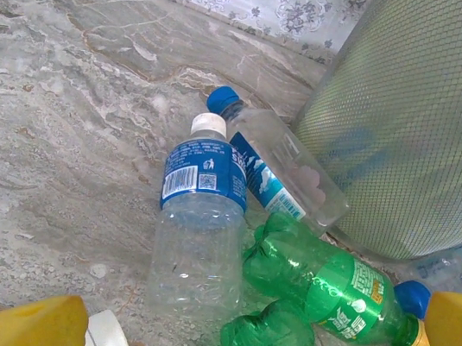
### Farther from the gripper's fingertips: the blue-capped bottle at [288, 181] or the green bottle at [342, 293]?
The blue-capped bottle.

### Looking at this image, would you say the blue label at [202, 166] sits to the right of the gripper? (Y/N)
N.

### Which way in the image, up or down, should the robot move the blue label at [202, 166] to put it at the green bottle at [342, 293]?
Down.

